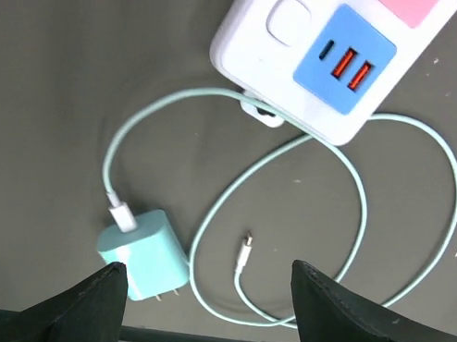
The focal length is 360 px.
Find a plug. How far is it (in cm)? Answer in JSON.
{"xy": [143, 242], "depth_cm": 20.1}
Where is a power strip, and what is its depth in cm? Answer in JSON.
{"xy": [323, 60], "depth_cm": 15.2}
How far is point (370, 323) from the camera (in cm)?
8.1
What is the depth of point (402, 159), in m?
0.21
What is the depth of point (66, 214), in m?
0.22
